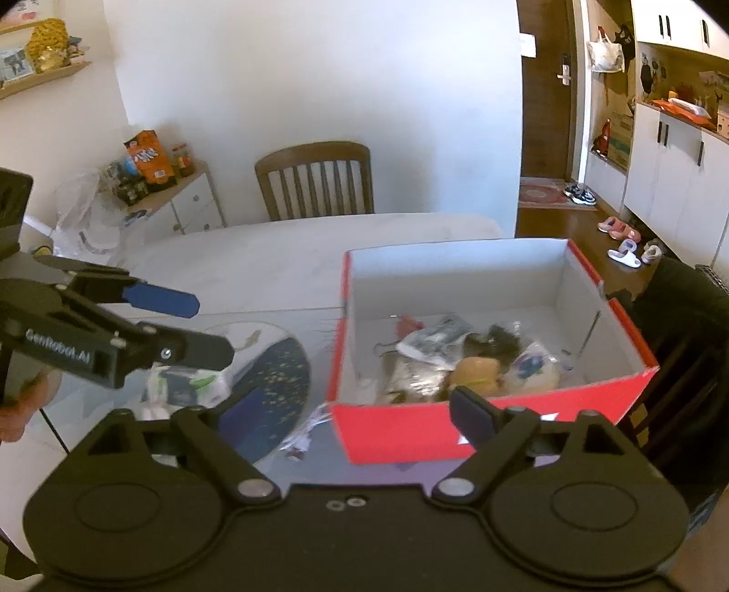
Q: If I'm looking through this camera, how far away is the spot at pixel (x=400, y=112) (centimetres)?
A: It's about 108.1 cm away.
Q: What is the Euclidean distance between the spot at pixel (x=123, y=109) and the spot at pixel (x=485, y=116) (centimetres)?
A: 153.2 cm or so.
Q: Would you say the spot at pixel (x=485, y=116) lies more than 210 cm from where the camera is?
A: no
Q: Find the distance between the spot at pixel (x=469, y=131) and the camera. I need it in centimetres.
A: I'd say 110.0 cm.
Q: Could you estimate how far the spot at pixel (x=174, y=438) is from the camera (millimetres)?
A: I'd say 72 mm.
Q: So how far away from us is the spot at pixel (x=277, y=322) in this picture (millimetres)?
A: Estimated at 475 mm.
